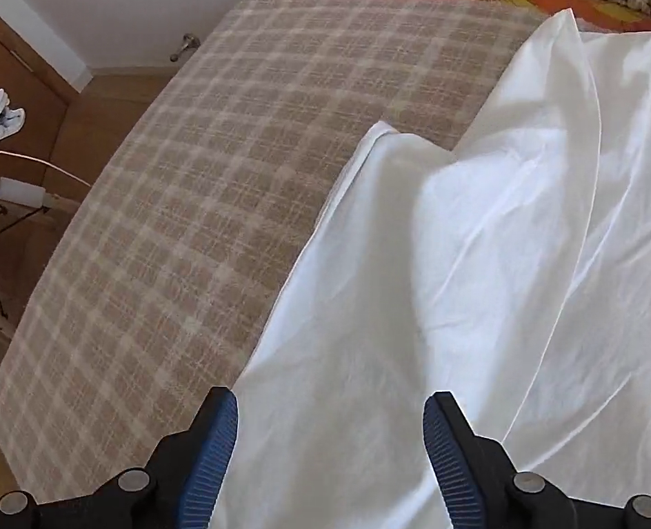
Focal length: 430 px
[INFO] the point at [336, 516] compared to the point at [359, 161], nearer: the point at [336, 516]
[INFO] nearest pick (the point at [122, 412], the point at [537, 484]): the point at [537, 484]
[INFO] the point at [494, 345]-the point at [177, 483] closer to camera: the point at [177, 483]
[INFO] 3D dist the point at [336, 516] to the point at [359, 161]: 0.172 m
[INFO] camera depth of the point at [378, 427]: 0.177 m
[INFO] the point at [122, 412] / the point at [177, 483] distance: 0.208 m
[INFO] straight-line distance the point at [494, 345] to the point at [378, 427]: 0.062 m
